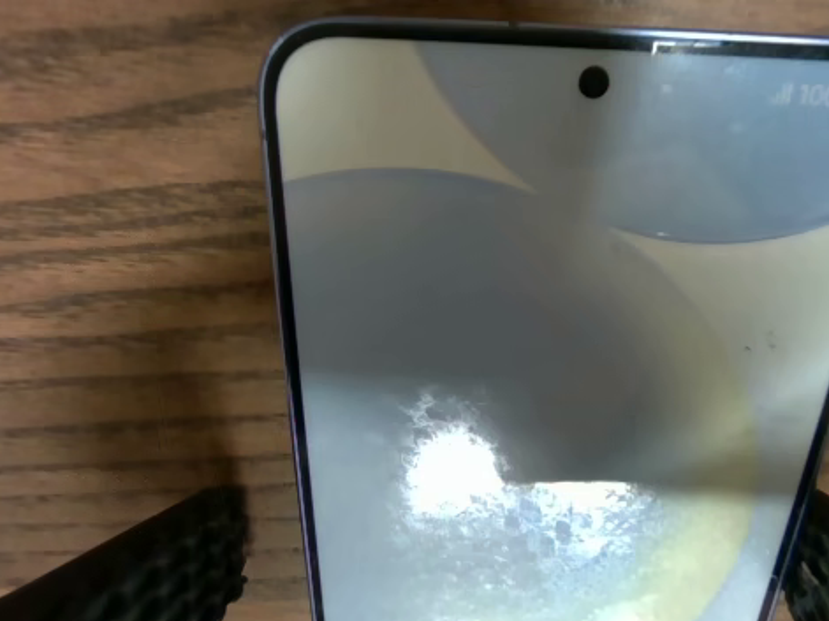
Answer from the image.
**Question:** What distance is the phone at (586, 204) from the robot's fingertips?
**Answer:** Around 0.06 meters

